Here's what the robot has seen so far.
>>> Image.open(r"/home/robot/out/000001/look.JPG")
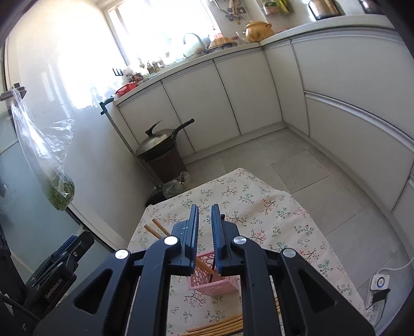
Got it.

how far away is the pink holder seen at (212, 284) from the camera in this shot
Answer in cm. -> ~22.4cm.
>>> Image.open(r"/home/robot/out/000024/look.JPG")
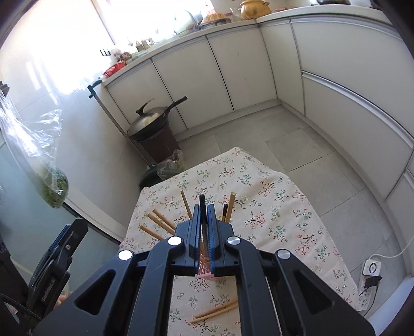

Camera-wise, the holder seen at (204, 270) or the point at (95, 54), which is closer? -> The holder seen at (204, 270).
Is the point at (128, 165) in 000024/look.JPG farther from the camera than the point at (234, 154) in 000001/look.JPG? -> Nope.
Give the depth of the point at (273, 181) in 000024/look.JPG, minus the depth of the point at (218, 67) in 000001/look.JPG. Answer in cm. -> -50.6cm.
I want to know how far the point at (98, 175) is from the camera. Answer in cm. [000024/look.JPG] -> ~67.8cm.
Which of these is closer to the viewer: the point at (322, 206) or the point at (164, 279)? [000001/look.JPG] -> The point at (164, 279).
